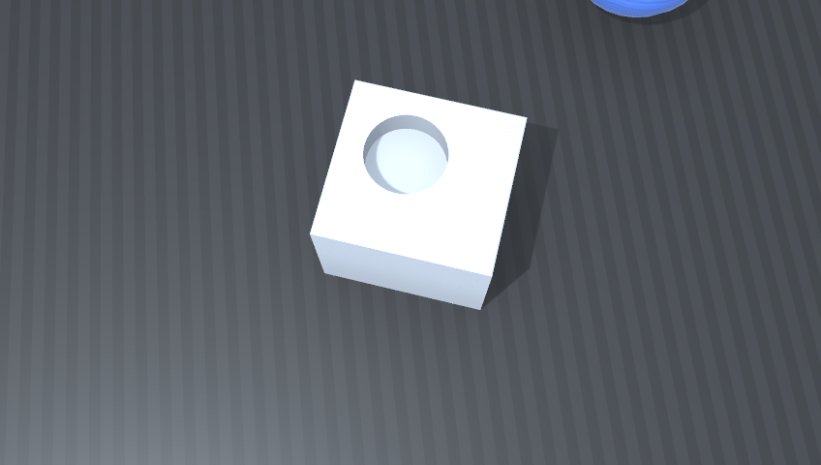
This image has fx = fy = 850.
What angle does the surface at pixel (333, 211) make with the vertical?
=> 90 deg
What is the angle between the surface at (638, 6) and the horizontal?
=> 86 deg
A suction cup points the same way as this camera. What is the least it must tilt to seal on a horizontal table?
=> 18 deg
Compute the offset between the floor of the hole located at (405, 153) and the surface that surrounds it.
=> 0.012 m
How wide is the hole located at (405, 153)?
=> 0.032 m
